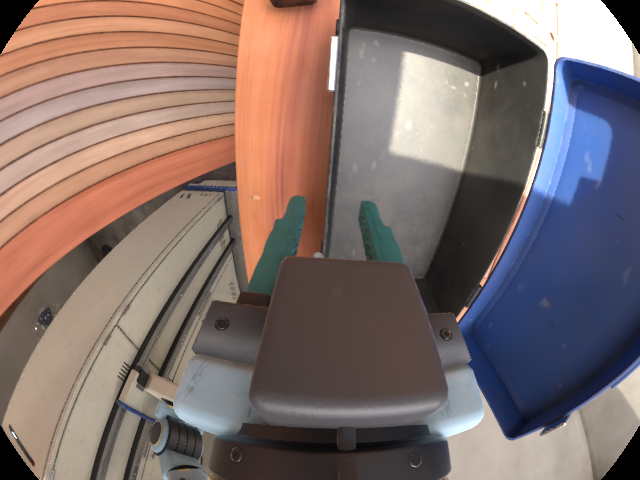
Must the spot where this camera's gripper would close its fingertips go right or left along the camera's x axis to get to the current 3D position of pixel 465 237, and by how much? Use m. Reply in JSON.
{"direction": "right", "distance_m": 0.196}

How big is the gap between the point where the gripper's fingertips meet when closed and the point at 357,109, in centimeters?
15.9

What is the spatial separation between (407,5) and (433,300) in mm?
408

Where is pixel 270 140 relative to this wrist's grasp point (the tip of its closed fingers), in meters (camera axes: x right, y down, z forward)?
(-0.075, -0.108, 0.104)

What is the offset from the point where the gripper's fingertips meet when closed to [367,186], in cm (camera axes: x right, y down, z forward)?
(5.6, -5.0, 13.0)

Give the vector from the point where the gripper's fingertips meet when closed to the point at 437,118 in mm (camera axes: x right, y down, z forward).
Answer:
(145, -135, 67)

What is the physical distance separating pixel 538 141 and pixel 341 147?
0.774ft

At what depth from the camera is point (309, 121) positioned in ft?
0.838

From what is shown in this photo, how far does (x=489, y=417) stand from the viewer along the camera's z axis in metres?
1.043

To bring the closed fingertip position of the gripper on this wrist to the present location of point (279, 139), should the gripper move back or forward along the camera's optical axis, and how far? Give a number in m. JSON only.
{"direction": "forward", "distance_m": 0.103}

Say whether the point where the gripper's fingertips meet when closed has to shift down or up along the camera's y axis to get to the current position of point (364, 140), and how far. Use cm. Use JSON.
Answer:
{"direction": "up", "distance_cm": 10.3}

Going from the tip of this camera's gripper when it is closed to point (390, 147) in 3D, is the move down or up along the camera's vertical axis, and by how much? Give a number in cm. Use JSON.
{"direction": "up", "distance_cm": 9.7}

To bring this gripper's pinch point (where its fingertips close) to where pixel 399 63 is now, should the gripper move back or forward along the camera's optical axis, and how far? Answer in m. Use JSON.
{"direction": "forward", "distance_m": 0.033}

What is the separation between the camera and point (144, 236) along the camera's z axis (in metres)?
0.622

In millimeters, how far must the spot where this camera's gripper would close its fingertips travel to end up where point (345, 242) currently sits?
189

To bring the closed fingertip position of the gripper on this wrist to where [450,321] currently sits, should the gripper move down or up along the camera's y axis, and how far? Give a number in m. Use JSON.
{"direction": "down", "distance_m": 0.051}

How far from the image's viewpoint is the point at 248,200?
32.2cm

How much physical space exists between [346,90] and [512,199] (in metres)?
0.230

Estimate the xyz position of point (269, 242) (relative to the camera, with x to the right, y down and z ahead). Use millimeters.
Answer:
(-25, 1, 109)

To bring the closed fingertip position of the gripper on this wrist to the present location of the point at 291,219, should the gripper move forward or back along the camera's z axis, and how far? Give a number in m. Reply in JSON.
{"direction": "back", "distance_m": 0.037}
